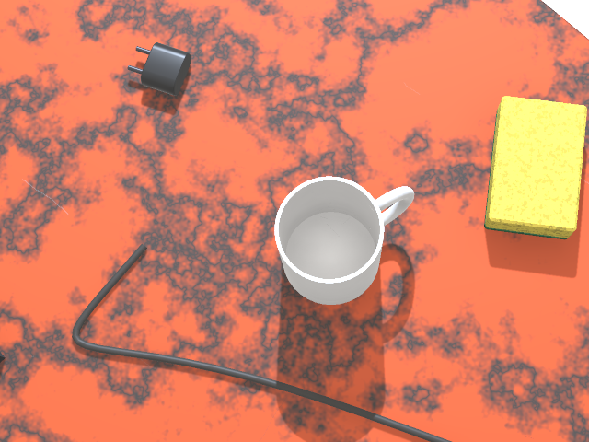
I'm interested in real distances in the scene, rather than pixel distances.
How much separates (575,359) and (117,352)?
14.82 inches

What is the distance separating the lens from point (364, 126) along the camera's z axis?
0.903 m

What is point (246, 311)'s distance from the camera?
0.869m

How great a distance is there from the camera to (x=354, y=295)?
84.9 centimetres

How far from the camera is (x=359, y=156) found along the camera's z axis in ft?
2.941

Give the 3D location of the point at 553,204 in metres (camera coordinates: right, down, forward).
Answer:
(0.211, -0.013, 0.844)

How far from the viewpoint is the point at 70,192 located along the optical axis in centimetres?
90.1

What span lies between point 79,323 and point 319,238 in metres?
0.213

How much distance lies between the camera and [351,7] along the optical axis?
92.9cm

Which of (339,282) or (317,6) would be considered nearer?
(339,282)

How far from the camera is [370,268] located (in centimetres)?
78.5

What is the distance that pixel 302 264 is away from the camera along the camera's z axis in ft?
2.861

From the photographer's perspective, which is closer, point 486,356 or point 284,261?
point 284,261

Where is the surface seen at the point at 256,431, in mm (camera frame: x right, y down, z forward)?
(-31, 171, 846)

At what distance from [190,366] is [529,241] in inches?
11.85

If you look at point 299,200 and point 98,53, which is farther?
point 98,53

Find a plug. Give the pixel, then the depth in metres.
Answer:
(164, 68), 0.900 metres

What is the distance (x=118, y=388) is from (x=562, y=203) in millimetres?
395
